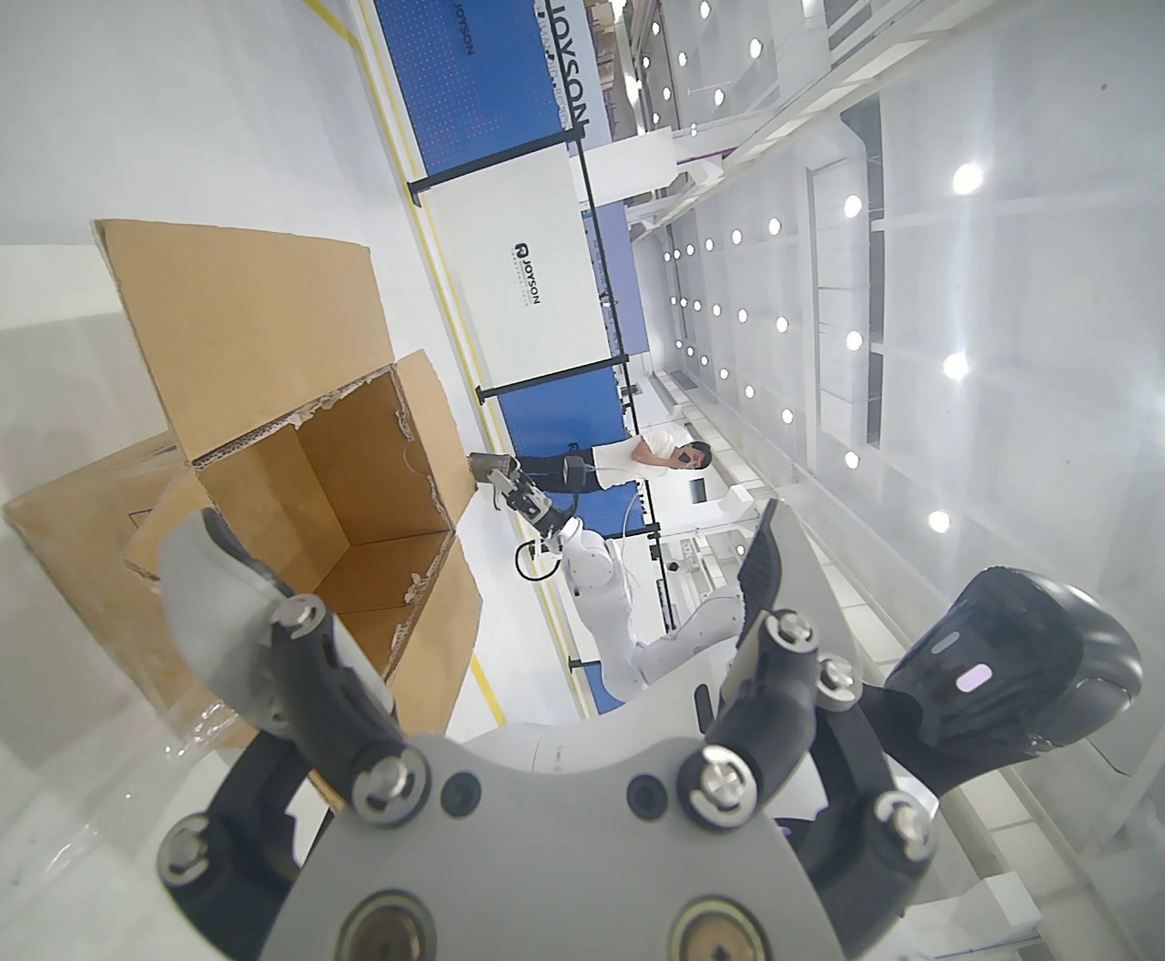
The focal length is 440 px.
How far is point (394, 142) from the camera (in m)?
2.57
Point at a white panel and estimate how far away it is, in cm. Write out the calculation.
Location: (539, 280)
Endpoints: (455, 290), (587, 250)
Size in pixels = √((587 - 455)² + (290 - 250)²) = 138 px
Actual size ≈ 92.4 cm
Distance = focal length × actual size / size in pixels = 440 × 92.4 / 138 = 294.6 cm
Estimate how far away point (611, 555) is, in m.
0.79
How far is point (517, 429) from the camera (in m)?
3.37
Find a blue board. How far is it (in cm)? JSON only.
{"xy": [471, 81], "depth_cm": 240.2}
